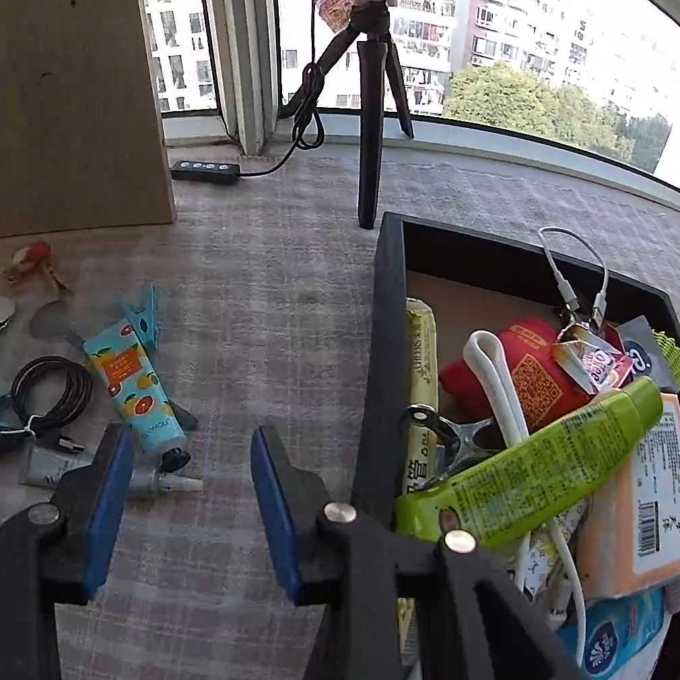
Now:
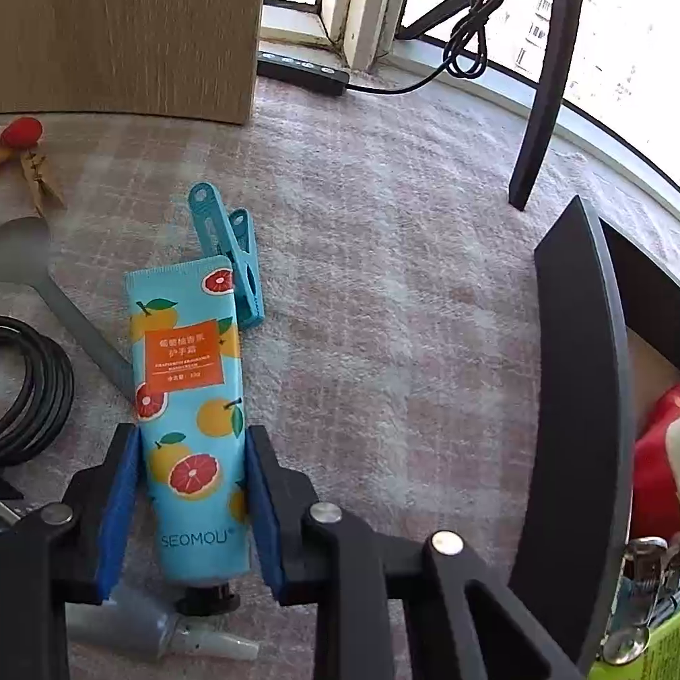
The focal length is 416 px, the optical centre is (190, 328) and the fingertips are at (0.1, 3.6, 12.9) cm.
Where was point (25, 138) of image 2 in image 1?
[41, 254]
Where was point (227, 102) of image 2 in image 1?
[157, 210]
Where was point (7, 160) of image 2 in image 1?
[33, 269]
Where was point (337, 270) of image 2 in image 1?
[224, 302]
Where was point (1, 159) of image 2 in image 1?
[29, 269]
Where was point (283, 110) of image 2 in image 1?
[195, 205]
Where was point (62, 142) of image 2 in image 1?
[63, 252]
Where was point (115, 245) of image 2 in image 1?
[105, 309]
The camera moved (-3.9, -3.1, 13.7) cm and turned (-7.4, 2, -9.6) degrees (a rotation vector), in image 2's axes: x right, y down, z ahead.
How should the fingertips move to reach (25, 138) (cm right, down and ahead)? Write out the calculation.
Match in image 1: (41, 254)
Lens distortion: too large to triangulate
Depth by eye ≈ 17.8 cm
Right of the camera ≈ -8.1 cm
Down from the camera ≈ -9.4 cm
From the fingertips = (right, down, depth) − fingertips = (-8.1, -9.4, 17.8) − (0.1, 3.6, 12.9) = (-8.2, -13.0, 4.9) cm
Between the fingers? no
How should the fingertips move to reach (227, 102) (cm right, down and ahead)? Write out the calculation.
Match in image 1: (157, 210)
Lens distortion: too large to triangulate
Depth by eye ≈ 19.5 cm
Right of the camera ≈ 2.0 cm
Down from the camera ≈ -11.9 cm
From the fingertips = (right, down, depth) − fingertips = (2.0, -11.9, 19.5) − (0.1, 3.6, 12.9) = (1.9, -15.5, 6.6) cm
Between the fingers? no
